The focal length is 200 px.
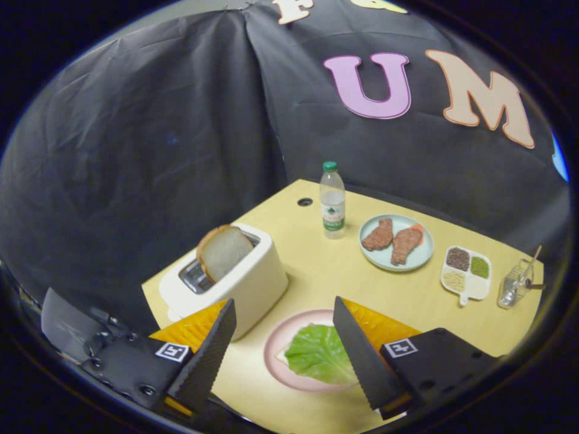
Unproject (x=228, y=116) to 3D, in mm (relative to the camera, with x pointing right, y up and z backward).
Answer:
(-237, 461, -661)

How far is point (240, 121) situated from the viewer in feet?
2.26

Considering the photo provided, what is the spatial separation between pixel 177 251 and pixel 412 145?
995 millimetres

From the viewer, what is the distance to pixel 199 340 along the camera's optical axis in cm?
7.5

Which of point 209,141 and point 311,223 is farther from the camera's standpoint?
point 209,141

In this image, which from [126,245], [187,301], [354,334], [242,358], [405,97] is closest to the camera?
[354,334]

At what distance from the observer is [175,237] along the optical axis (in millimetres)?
712

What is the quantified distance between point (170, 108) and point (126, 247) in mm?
629

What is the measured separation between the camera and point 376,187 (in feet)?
2.30

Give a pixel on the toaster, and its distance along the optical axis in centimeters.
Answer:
(234,283), 25.8 centimeters

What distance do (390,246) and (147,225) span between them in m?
0.82

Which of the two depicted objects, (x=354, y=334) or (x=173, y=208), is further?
(x=173, y=208)

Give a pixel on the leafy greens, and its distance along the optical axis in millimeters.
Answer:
(318, 354), 244 millimeters

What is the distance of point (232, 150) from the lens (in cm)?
74.2

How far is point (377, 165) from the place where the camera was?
0.65m

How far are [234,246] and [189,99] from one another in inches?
26.45

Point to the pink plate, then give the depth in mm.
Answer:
(275, 343), 279 mm

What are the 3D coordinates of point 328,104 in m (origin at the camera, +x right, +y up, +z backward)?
(0.144, 0.478, -0.610)

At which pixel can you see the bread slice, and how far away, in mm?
(223,251), 289 mm

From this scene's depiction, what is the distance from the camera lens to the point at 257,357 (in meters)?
0.27

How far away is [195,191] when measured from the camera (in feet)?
2.34
